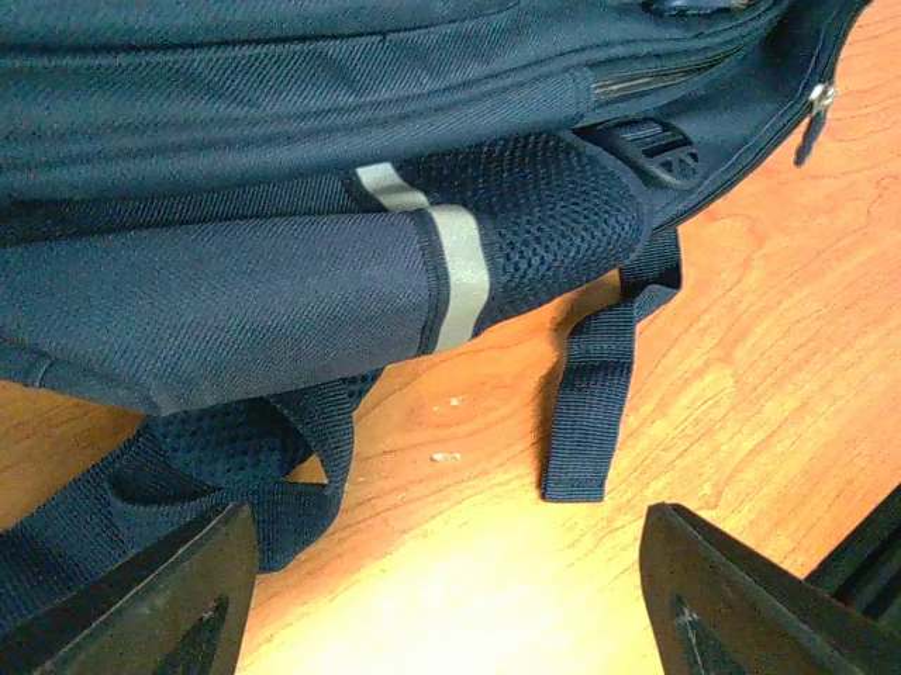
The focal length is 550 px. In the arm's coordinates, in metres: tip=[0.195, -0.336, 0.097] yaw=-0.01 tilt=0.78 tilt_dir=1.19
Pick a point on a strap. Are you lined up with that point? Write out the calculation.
Strap: pixel (593, 393)
Spot straight below the gripper: (356, 520)
Offset right in the picture ≈ 0.078 m
Offset up in the picture ≈ 0.043 m
Picture right, in the arm's axes = (cos(yaw), sin(yaw)) = (cos(-0.01), sin(-0.01)) = (1.000, -0.010)
Picture up, in the arm's axes = (-sin(yaw), cos(yaw)) = (0.010, 1.000)
Move = offset right × picture right + offset up × picture up = 0.078 × (1.000, -0.010) + 0.043 × (0.010, 1.000) = (0.078, 0.042) m
Target = tip + move = (0.195, -0.336) + (0.078, 0.042) = (0.273, -0.294) m
Distance to move = √(0.078² + 0.042²) = 0.089 m
Lined up (within 0.02 m)? 0.089 ≥ 0.02, so no
